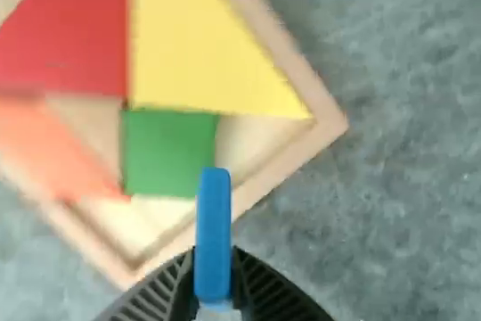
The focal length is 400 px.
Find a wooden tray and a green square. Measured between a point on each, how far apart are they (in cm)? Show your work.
Wooden tray: pixel (319, 137), depth ~ 15.9 cm
Green square: pixel (168, 152), depth ~ 16.4 cm
Gap across the image ~ 6.0 cm
Depth gap = 16.4 - 15.9 = 0.5 cm
Distance = sqrt(gap across the image**2 + depth gap**2) = sqrt(6.0**2 + 0.5**2) = 6.0 cm
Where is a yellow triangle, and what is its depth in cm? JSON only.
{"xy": [201, 58], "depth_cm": 15.1}
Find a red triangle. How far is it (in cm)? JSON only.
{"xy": [58, 49], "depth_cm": 15.3}
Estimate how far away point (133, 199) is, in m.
0.182
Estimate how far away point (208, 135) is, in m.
0.160
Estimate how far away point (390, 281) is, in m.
0.189
